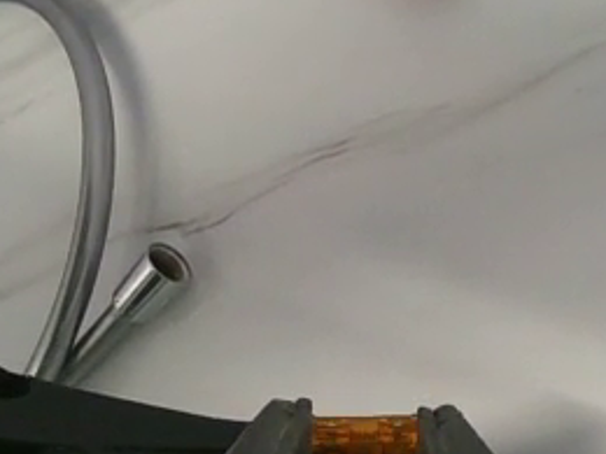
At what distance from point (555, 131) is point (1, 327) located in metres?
0.320

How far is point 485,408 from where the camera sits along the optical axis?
302 mm

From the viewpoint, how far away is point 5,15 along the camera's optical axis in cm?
53.3

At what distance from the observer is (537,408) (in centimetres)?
29.0

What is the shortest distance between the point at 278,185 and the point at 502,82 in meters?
0.104

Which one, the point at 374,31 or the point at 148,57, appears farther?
the point at 148,57

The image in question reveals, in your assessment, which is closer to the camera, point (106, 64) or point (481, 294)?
point (481, 294)

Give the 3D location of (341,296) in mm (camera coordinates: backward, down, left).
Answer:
(-348, 27, -15)

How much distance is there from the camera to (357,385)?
0.337 metres

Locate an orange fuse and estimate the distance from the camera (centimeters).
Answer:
(367, 438), 14.4 centimeters

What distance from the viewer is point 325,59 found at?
1.229 feet

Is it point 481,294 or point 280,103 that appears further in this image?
point 280,103

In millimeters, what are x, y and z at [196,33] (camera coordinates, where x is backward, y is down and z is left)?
(-427, -86, 47)

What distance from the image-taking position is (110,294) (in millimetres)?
431

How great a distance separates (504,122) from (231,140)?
13.0cm

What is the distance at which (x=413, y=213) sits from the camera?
13.14 inches

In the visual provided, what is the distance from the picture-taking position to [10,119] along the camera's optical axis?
20.32 inches

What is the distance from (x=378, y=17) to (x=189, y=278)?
13.6cm
